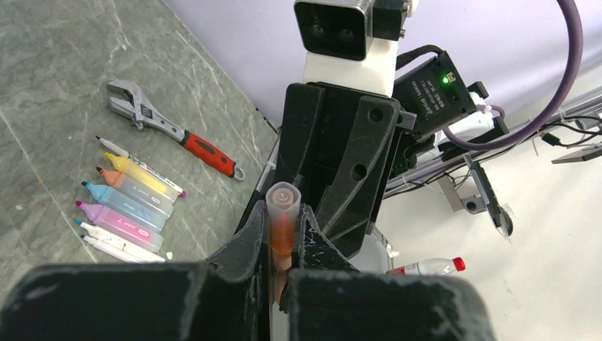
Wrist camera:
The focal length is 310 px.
lens-to-cap at x=284, y=214 distance (cm): 11
more remote of the red-handled wrench at x=170, y=129 and the point at x=482, y=245: point at x=482, y=245
viewer distance to the point at x=522, y=232 (cm): 104
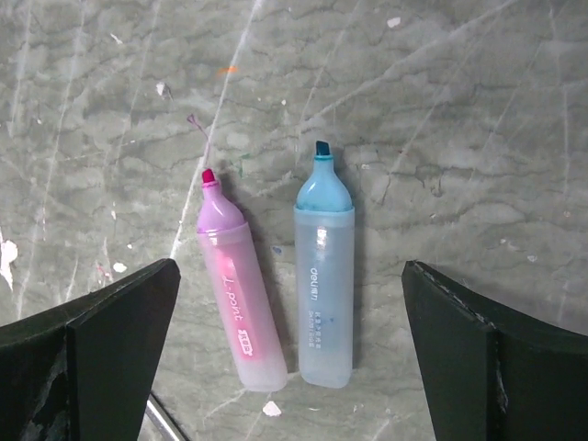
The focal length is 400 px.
lens-to-table at x=480, y=110 distance (cm): 13
viewer distance to the point at x=340, y=108 (cm): 15
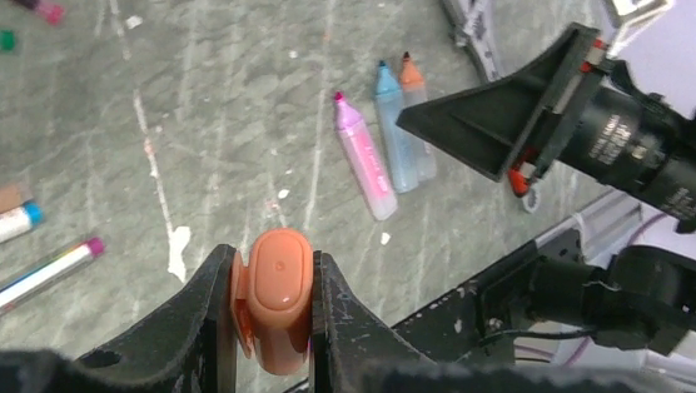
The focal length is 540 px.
lens-to-chunky orange pen cap at x=277, y=296 distance (cm): 11
viewer distance to the point at x=593, y=168 (cm): 36
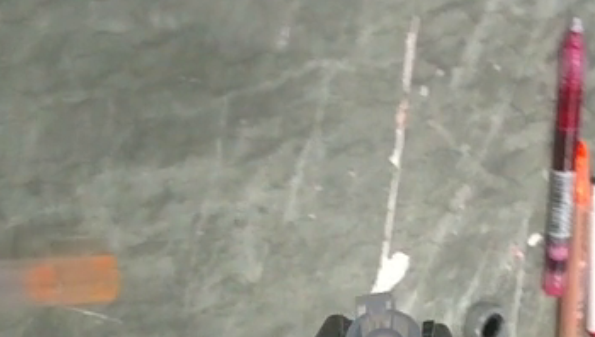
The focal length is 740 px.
lens-to-point at x=136, y=227 distance (cm): 21
viewer distance to the point at x=322, y=109 (cm): 24
